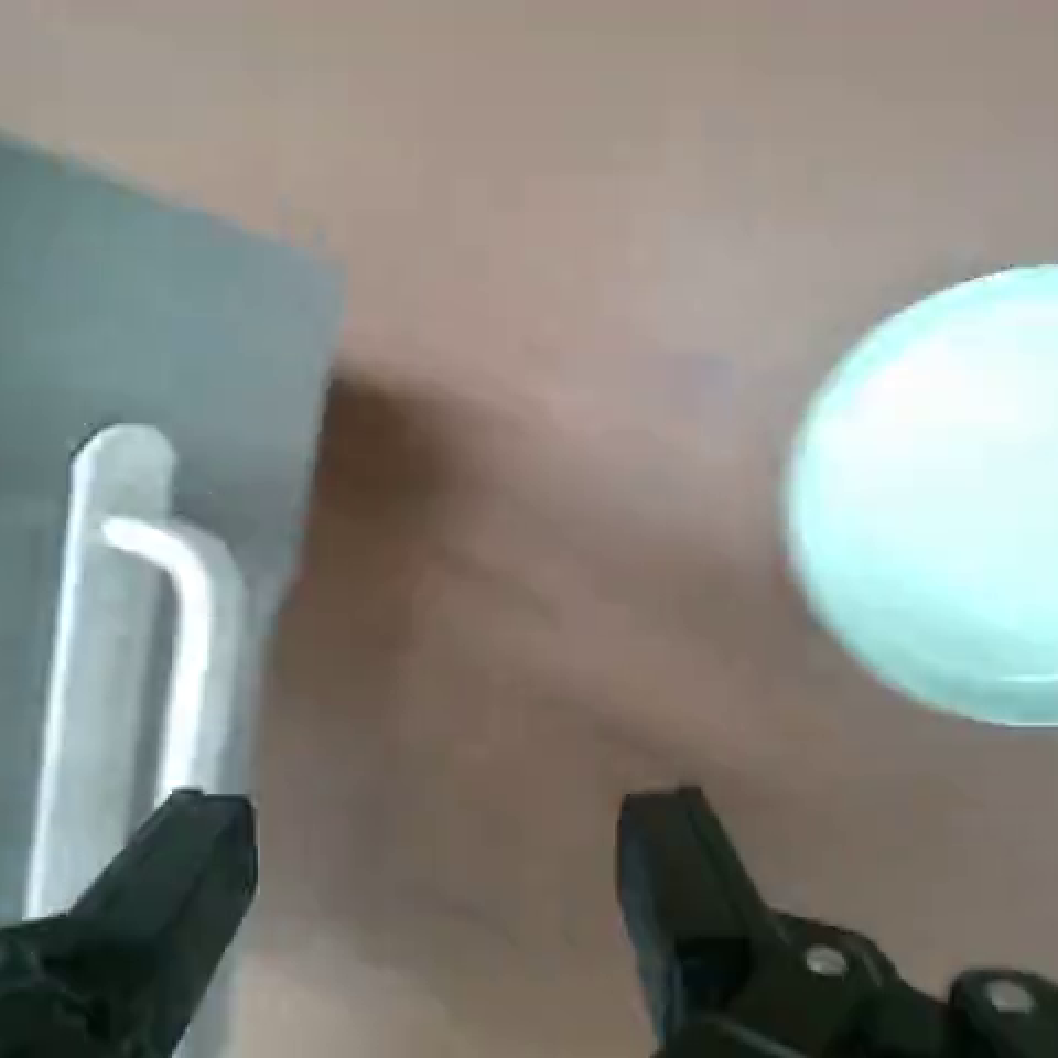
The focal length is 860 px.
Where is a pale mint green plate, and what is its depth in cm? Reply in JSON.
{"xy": [990, 497], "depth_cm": 35.5}
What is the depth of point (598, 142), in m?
0.395
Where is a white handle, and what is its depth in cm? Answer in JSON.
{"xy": [95, 794], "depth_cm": 20.8}
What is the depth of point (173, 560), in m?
0.192
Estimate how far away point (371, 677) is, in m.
0.465
